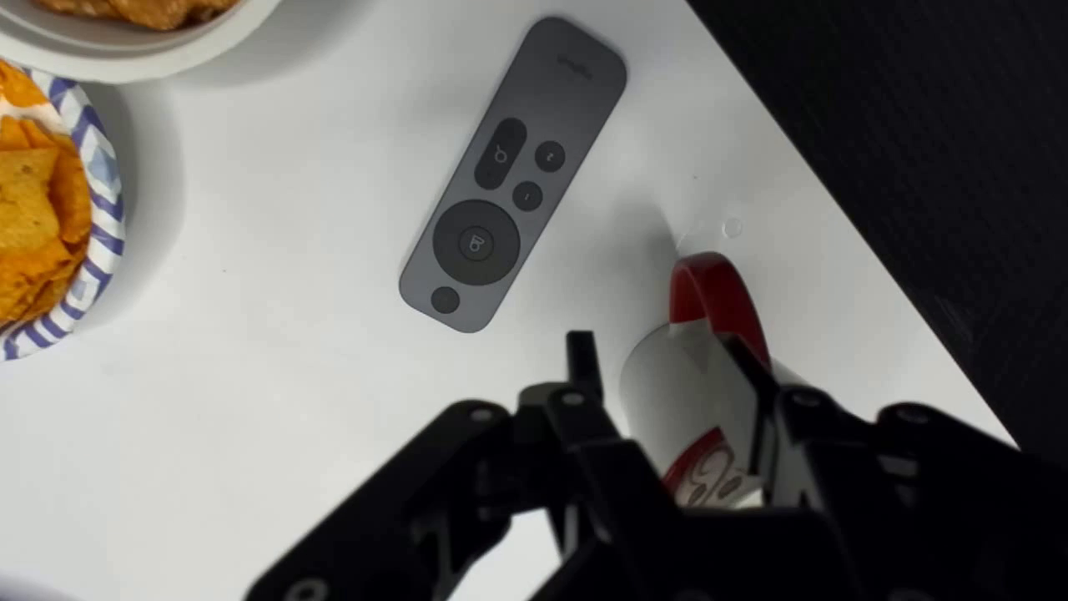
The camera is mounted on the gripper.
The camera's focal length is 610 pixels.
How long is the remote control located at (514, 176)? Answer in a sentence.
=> At full length, the remote control located at (514, 176) measures close to 14.5 centimetres.
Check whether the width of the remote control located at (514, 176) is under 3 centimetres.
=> No
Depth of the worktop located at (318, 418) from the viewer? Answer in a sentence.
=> The distance between the camera and the worktop located at (318, 418) comes out to 30.8 centimetres.
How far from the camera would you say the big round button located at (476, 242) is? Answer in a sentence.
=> The estimated depth of the big round button located at (476, 242) from the camera is 28.0 centimetres.
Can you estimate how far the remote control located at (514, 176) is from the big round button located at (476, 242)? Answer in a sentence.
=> The Euclidean distance from the big round button located at (476, 242) to the remote control located at (514, 176) measures 3.5 centimetres.
